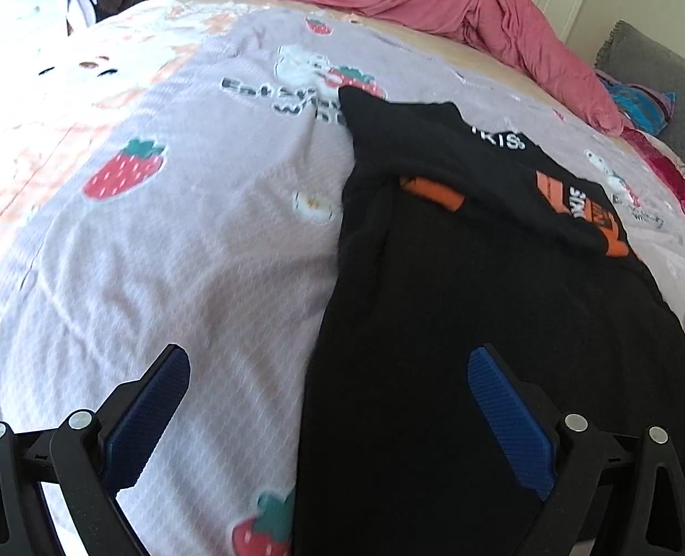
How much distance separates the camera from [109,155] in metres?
0.209

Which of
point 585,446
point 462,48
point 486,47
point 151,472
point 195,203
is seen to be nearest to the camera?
point 585,446

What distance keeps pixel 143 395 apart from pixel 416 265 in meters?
0.151

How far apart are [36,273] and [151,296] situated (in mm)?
82

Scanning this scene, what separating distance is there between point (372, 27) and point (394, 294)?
91.0 centimetres

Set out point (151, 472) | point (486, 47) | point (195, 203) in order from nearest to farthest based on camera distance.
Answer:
point (151, 472) < point (195, 203) < point (486, 47)

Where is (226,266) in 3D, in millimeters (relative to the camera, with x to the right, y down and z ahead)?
(-59, -6, 169)

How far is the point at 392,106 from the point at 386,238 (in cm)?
20.6

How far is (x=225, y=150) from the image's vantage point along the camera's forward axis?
0.244 metres

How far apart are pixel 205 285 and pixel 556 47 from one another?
4.558ft

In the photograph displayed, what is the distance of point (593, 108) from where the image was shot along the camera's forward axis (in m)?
0.784

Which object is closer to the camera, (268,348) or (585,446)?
(585,446)

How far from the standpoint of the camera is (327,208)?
0.227 m

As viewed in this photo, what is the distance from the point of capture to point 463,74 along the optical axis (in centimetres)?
60.9

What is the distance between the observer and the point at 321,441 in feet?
0.427

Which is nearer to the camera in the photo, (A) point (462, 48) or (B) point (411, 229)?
(B) point (411, 229)

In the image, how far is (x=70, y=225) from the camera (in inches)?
6.39

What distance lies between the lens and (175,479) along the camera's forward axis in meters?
0.114

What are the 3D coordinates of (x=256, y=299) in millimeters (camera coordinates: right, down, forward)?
(-42, 11, 168)

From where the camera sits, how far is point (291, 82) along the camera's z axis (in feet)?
1.106

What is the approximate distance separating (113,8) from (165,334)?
171.5 centimetres

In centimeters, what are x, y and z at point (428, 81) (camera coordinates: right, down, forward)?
(13.9, -30.5, 46.7)

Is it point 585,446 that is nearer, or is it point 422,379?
point 585,446
